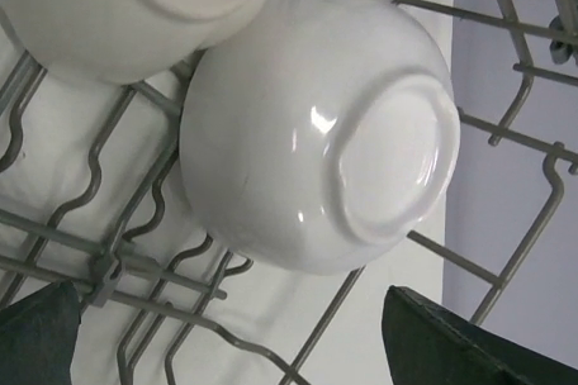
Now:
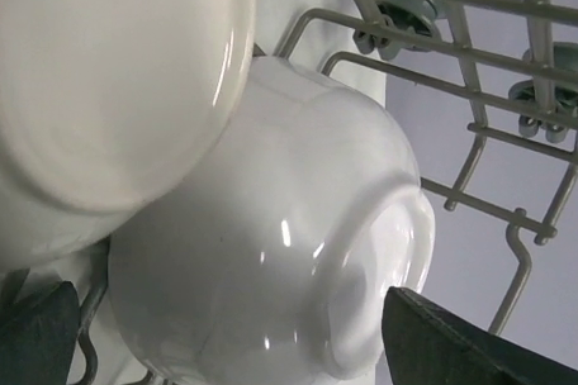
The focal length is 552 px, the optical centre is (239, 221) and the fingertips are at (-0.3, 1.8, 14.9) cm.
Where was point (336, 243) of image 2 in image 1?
[350, 117]
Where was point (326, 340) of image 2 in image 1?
[345, 207]
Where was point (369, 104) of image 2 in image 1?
[405, 14]
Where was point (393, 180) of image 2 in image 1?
[412, 69]
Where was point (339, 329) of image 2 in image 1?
[356, 199]
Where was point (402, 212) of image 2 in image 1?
[422, 101]
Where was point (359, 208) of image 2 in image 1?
[375, 88]
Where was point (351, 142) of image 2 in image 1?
[376, 36]
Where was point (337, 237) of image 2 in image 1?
[352, 112]
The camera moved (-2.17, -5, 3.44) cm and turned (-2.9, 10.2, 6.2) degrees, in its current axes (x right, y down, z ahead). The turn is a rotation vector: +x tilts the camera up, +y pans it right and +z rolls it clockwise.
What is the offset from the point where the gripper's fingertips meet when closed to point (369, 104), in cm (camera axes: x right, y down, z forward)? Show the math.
Same point in image 1: (405, 14)
Lens distortion: small
Corrected for the turn = (405, 14) rotated by (2.9, -10.2, -6.2) degrees = (281, -22)
Shift in y = -22 - 104 = -126 px
Pixels from centre = -22 - 221 = -243 px
Depth = (focal length · move down - pixels from centre · move ahead) / shift = (552 · (-5) - (-243) · 3.44) / (-126) = (-2760 - (-835.92)) / (-126) = -1924.08 / (-126) = 15.3 cm
Right of the camera = (x - centre x) · depth / focal length = (369 - 239) · 15.3 / 552 = 3.6 cm
Down from the camera = (y - centre y) · depth / focal length = (104 - 221) · 15.3 / 552 = -3.2 cm
From the fingertips = (right, down, depth) - fingertips = (3.6, -3.2, 15.3) - (-0.3, 1.8, 14.9) = (3.9, -5.0, 0.4) cm
Between the fingers? no
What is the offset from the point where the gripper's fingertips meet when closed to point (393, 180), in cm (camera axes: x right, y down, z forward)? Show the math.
Same point in image 1: (412, 69)
Lens distortion: small
Corrected for the turn = (412, 69) rotated by (2.9, -10.2, -6.2) degrees = (292, 32)
Shift in y = 32 - 180 = -148 px
Pixels from centre = 32 - 221 = -189 px
Depth = (focal length · move down - pixels from centre · move ahead) / shift = (552 · (-5) - (-189) · 3.44) / (-148) = (-2760 - (-650.16)) / (-148) = -2109.84 / (-148) = 14.3 cm
Right of the camera = (x - centre x) · depth / focal length = (393 - 239) · 14.3 / 552 = 4.0 cm
Down from the camera = (y - centre y) · depth / focal length = (180 - 221) · 14.3 / 552 = -1.1 cm
From the fingertips = (right, down, depth) - fingertips = (4.0, -1.1, 14.3) - (-0.3, 1.8, 14.9) = (4.3, -2.9, -0.6) cm
Between the fingers? no
